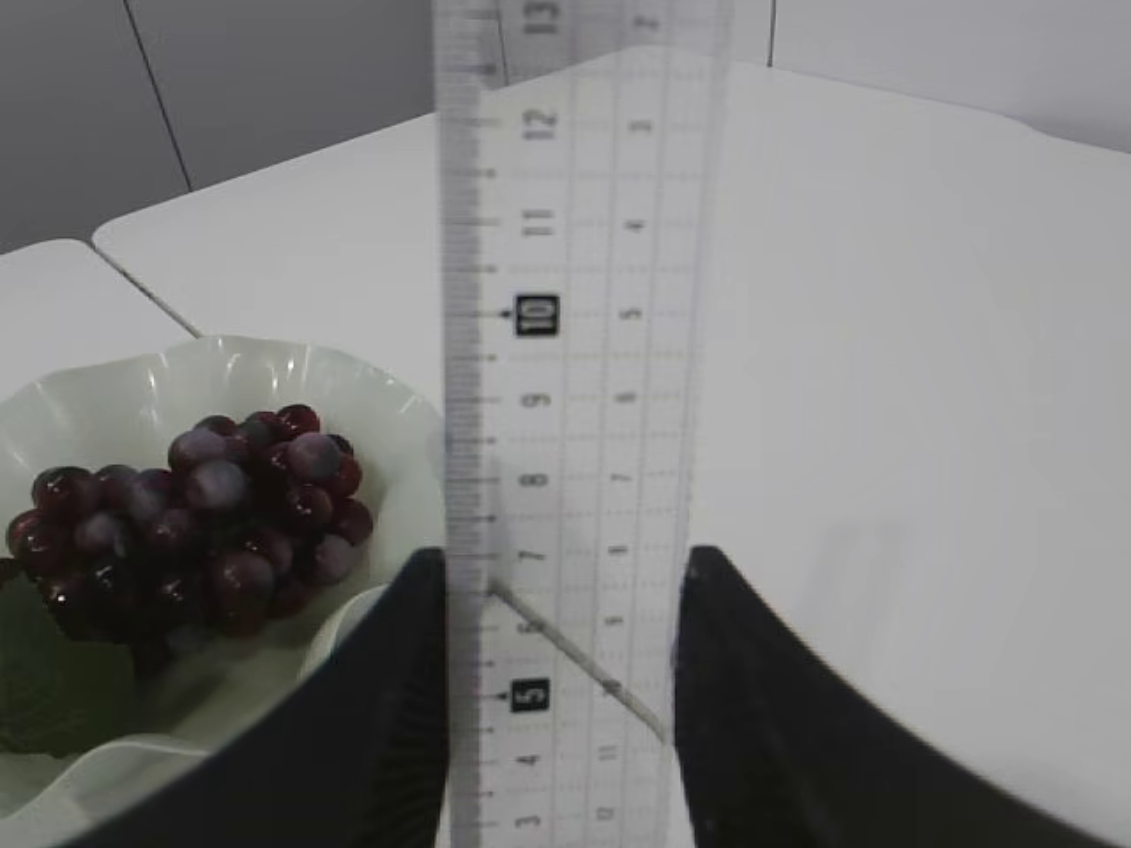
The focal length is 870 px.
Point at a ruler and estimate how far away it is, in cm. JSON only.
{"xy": [575, 168], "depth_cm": 9.3}
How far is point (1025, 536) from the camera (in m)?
0.340
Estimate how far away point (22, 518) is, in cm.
29.4
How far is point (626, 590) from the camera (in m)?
0.109
